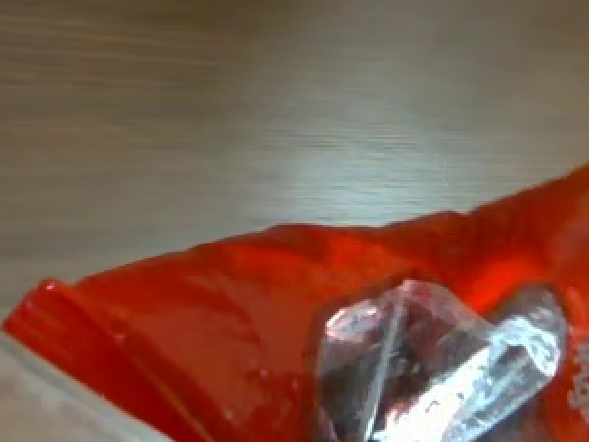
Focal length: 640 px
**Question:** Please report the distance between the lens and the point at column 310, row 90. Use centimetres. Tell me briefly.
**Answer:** Approximately 23.7 cm.

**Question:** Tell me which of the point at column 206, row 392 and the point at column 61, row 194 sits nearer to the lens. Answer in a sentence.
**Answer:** That's the point at column 206, row 392.

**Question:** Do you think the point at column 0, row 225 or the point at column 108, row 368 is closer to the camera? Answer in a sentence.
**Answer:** Pretty sure it's the point at column 108, row 368.

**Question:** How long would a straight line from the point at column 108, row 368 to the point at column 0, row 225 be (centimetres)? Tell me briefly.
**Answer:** Around 14.5 cm, point to point.

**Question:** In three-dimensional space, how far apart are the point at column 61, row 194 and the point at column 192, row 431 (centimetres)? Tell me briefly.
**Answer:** 15.3 cm

